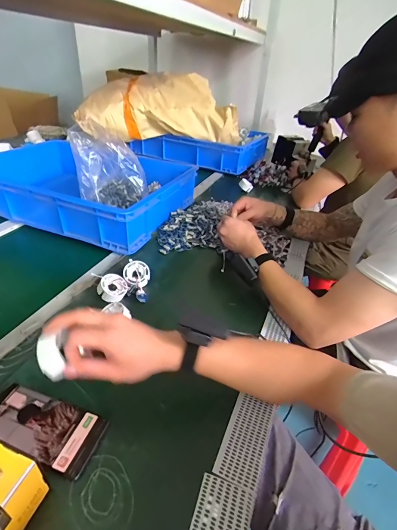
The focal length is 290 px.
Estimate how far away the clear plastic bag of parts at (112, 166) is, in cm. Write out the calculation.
Opposite edges: (103, 130), (103, 204)
Physical span ≈ 20.9 cm
Span in pixels = 204 - 130 = 74 px
Distance = focal length · physical span / span in pixels = 290 · 20.9 / 74 = 81.9 cm
